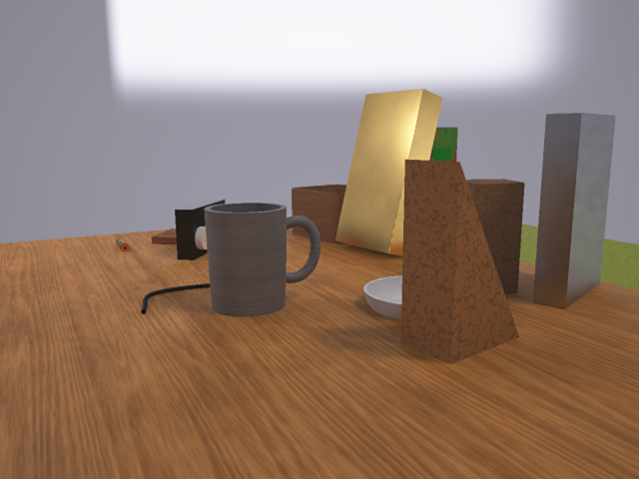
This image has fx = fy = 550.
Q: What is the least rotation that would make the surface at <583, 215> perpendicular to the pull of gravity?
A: 90 deg.
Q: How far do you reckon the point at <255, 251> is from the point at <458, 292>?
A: 6.8 inches.
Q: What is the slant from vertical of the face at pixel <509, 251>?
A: 0 deg.
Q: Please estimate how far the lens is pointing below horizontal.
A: 11 deg.
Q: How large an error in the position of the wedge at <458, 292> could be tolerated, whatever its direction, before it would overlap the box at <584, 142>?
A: 3.3 inches.
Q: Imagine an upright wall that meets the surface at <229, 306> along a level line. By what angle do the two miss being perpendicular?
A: 87 deg.
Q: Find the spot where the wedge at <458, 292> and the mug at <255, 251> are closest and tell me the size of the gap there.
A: 4.7 inches.
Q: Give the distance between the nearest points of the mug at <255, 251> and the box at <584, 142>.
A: 7.5 inches.
